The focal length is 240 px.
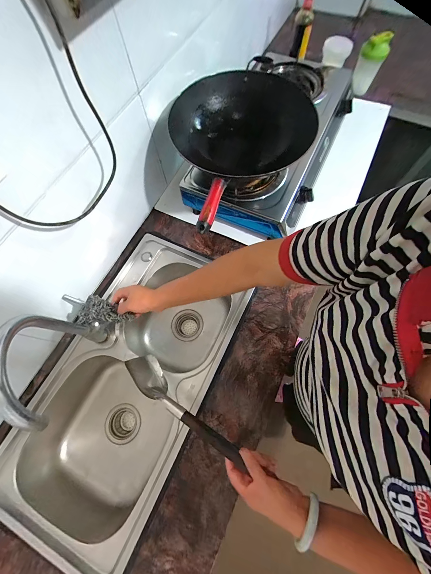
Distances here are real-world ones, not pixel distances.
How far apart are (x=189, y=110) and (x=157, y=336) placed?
66.1 cm

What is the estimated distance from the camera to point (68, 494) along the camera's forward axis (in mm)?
596

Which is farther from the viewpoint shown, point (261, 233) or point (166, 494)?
point (261, 233)

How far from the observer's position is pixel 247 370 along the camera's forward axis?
0.598 meters

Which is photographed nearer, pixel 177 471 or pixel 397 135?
pixel 177 471

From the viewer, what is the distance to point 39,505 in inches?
20.98

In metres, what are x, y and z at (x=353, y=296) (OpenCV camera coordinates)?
(0.164, 0.012, 0.283)

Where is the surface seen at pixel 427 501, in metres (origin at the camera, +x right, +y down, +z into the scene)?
(0.168, 0.170, 0.188)

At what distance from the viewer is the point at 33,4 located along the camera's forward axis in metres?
0.333

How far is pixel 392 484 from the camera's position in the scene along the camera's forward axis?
8.36 inches

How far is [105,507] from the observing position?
61.3 centimetres

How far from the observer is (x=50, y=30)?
0.361m

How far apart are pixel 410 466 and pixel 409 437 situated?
0.023 metres

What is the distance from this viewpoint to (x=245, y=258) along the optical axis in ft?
1.354

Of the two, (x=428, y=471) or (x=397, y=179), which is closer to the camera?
(x=428, y=471)

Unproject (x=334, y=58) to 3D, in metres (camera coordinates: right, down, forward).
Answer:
(0.396, -0.763, 0.791)

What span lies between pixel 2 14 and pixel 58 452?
0.930 meters

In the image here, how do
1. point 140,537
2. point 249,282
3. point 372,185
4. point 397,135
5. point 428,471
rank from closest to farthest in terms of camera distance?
point 428,471 → point 249,282 → point 140,537 → point 397,135 → point 372,185

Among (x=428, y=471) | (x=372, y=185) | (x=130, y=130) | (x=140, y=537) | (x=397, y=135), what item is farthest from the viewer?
(x=372, y=185)

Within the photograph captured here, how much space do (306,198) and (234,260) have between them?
0.407 meters

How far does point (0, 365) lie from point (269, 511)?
0.459 metres

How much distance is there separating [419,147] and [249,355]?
1.125 meters

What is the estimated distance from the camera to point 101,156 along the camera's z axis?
1.724 feet
